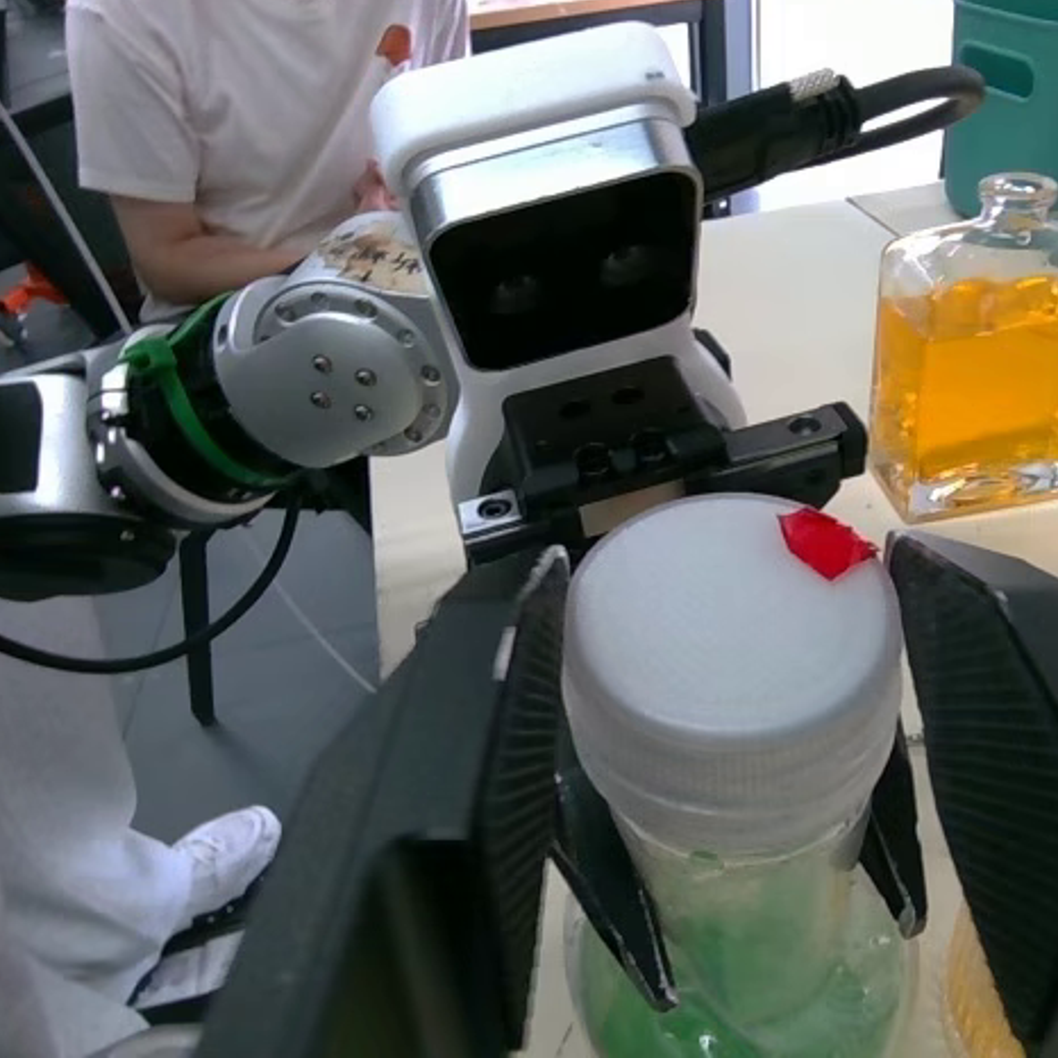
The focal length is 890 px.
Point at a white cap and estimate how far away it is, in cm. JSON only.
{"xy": [732, 677], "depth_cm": 9.1}
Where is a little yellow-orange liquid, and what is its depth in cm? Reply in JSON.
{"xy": [991, 366], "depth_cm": 36.0}
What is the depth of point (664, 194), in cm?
12.1
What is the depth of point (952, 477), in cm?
38.8
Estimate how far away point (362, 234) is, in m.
0.243
